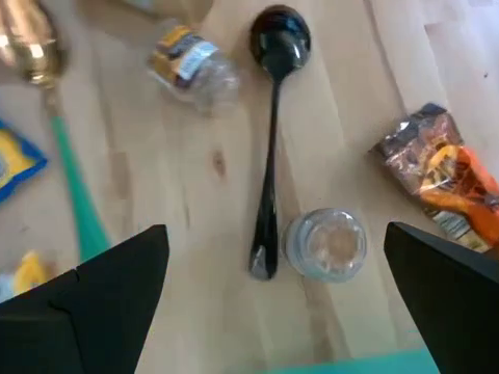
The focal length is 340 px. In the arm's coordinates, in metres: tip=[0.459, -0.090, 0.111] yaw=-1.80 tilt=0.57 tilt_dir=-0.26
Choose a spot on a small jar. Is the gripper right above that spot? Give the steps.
Small jar: at (322, 243)
Where the gripper would land: (266, 249)
Offset right in the picture ≈ 0.026 m
Offset up in the picture ≈ 0.002 m
Picture right, in the arm's axes = (cos(yaw), sin(yaw)) = (cos(-1.80), sin(-1.80)) = (-0.227, -0.974)
Picture up, in the arm's axes = (-sin(yaw), cos(yaw)) = (0.974, -0.227)
Move = offset right × picture right + offset up × picture up = 0.026 × (-0.227, -0.974) + 0.002 × (0.974, -0.227) = (-0.004, -0.026) m
Goal = tip + move = (0.459, -0.090) + (-0.004, -0.026) = (0.455, -0.116) m
Length of the move = √((-0.004)² + (-0.026)²) = 0.026 m
Lined up (within 0.02 m)? 0.026 ≥ 0.02, so no
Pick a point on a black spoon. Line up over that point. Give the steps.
Black spoon: at (279, 31)
Where the gripper would land: (266, 249)
Offset right in the picture ≈ 0.010 m
Offset up in the picture ≈ 0.152 m
Picture right, in the arm's axes = (cos(yaw), sin(yaw)) = (cos(-1.80), sin(-1.80)) = (-0.227, -0.974)
Picture up, in the arm's axes = (-sin(yaw), cos(yaw)) = (0.974, -0.227)
Move = offset right × picture right + offset up × picture up = 0.010 × (-0.227, -0.974) + 0.152 × (0.974, -0.227) = (0.146, -0.044) m
Goal = tip + move = (0.459, -0.090) + (0.146, -0.044) = (0.605, -0.134) m
Length of the move = √(0.146² + (-0.044)²) = 0.152 m
Lined up already (within 0.02 m)? 0.152 ≥ 0.02, so no
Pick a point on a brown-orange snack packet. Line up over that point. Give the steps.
Brown-orange snack packet: at (440, 172)
Where the gripper would land: (266, 249)
Offset right in the picture ≈ 0.118 m
Offset up in the picture ≈ 0.051 m
Picture right, in the arm's axes = (cos(yaw), sin(yaw)) = (cos(-1.80), sin(-1.80)) = (-0.227, -0.974)
Picture up, in the arm's axes = (-sin(yaw), cos(yaw)) = (0.974, -0.227)
Move = offset right × picture right + offset up × picture up = 0.118 × (-0.227, -0.974) + 0.051 × (0.974, -0.227) = (0.023, -0.127) m
Goal = tip + move = (0.459, -0.090) + (0.023, -0.127) = (0.482, -0.217) m
Length of the move = √(0.023² + (-0.127)²) = 0.129 m
Lined up already (within 0.02 m)? 0.129 ≥ 0.02, so no
